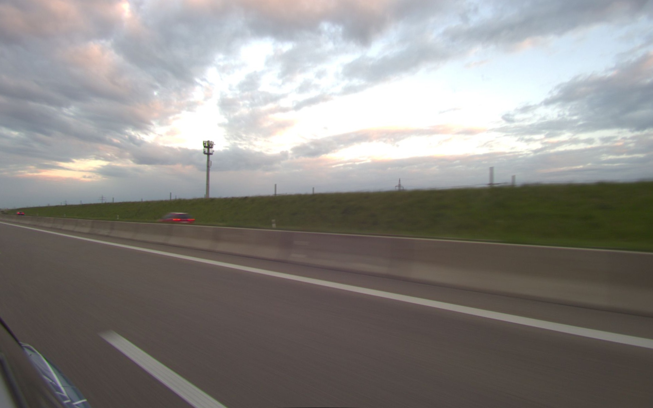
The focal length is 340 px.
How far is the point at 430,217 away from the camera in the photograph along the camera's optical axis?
2972 centimetres

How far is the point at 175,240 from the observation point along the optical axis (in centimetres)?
1316

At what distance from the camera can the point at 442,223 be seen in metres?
28.5

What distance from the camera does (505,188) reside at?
95.9ft

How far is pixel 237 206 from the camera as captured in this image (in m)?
52.5

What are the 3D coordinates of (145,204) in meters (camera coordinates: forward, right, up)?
(79.99, -41.48, -0.37)

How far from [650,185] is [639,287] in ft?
84.9

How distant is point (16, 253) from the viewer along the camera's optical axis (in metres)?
11.4

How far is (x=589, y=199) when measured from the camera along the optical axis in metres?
24.1

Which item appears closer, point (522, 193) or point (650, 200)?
point (650, 200)

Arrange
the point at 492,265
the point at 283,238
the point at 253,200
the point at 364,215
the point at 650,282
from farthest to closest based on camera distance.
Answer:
the point at 253,200 > the point at 364,215 > the point at 283,238 > the point at 492,265 > the point at 650,282

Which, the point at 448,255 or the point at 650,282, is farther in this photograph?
the point at 448,255

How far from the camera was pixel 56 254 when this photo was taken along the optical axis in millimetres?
11265

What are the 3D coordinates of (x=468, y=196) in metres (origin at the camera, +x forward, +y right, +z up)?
(30.48, 13.21, 0.61)

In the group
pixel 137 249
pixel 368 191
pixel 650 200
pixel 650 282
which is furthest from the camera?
pixel 368 191

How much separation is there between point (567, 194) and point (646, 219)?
5293 millimetres

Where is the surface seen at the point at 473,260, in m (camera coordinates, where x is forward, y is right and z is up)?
(5.98, 2.68, -0.98)

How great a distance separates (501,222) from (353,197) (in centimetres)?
1724

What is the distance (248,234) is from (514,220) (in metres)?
22.2

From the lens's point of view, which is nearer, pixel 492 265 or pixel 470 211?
pixel 492 265

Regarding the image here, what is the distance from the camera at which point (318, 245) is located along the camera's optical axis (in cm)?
841

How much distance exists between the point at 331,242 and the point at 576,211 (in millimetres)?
23219

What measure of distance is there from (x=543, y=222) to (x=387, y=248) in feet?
72.3
